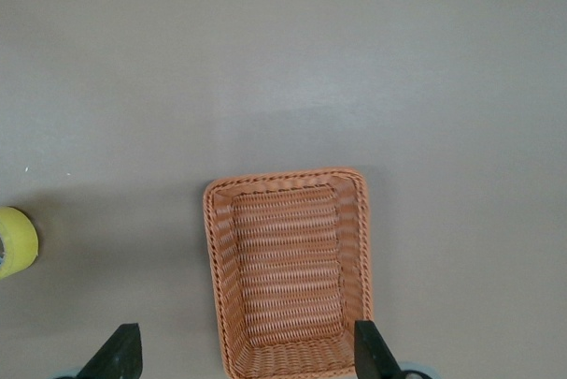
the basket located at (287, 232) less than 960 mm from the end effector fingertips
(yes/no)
yes
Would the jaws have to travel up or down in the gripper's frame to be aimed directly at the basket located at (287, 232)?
down
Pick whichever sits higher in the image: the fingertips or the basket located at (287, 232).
the basket located at (287, 232)
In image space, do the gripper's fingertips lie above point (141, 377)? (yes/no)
yes
